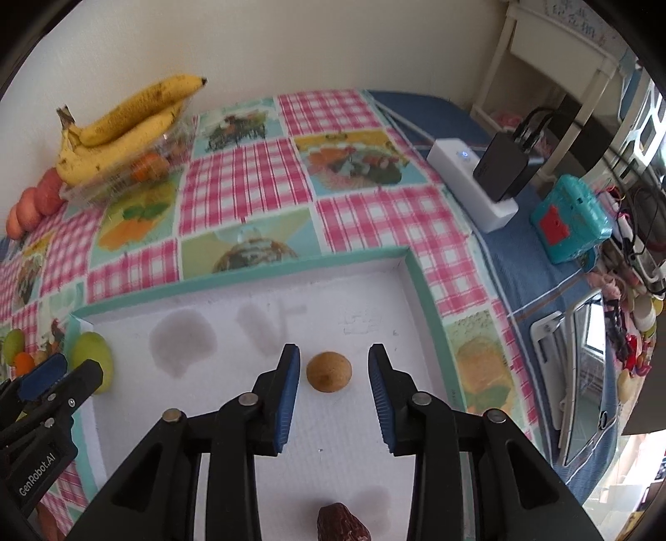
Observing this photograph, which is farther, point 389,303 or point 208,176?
point 208,176

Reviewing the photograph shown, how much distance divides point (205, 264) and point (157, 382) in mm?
98

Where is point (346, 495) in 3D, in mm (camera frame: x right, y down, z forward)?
(9, 136, 125)

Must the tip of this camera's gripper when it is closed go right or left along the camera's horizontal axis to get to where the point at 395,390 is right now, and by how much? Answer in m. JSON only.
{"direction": "right", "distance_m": 0.022}

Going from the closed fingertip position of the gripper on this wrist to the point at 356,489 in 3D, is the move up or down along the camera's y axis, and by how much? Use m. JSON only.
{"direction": "down", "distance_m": 0.095}

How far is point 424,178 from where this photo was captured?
0.227 meters

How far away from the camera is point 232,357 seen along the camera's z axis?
6.23 inches

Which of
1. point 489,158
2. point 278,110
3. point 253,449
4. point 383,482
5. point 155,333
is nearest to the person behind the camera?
point 253,449

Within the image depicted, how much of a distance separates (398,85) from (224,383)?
1.580 ft

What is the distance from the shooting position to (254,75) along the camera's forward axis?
0.263 meters

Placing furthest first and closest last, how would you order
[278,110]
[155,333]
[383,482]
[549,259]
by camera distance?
[278,110] → [549,259] → [155,333] → [383,482]

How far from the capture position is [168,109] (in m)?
0.189

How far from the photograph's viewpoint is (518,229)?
0.226 metres

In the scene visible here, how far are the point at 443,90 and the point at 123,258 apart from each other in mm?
552

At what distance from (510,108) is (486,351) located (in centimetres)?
52.6

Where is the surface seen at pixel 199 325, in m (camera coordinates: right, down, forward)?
(-0.095, 0.028, 0.165)

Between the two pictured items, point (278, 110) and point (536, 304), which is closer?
point (536, 304)

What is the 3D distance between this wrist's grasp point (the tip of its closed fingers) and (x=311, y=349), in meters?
0.038

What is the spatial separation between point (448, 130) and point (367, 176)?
200mm

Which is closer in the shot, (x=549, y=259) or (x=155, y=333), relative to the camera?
(x=155, y=333)

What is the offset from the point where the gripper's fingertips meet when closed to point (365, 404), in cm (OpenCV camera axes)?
(2.1, 4.0, 2.2)

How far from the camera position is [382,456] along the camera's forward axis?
0.137 meters

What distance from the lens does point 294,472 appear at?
0.130m

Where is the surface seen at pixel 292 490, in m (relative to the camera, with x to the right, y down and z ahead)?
(-0.025, 0.131, 0.125)

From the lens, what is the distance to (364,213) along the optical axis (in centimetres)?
20.4

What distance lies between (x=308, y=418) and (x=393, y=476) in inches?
2.81

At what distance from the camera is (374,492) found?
0.126 m
